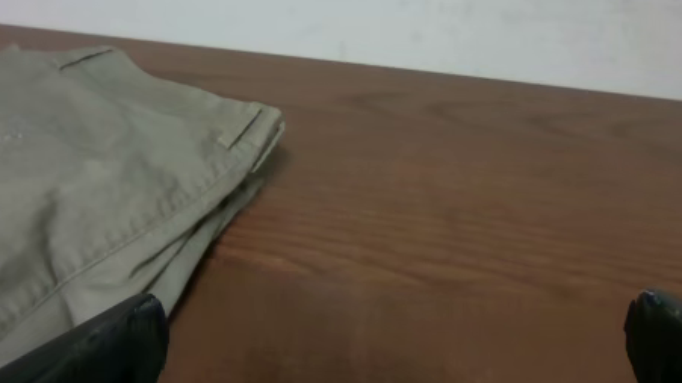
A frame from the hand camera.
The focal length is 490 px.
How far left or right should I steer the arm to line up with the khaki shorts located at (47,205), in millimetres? Just about 187 mm left.
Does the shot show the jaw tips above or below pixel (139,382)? The jaw tips appear above pixel (139,382) in the shot.
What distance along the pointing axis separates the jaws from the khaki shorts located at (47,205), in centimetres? 14.8 cm ahead.
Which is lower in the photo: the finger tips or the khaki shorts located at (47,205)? The finger tips are lower in the photo.
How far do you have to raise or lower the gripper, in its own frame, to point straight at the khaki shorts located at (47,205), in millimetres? Move the gripper 71 mm down.
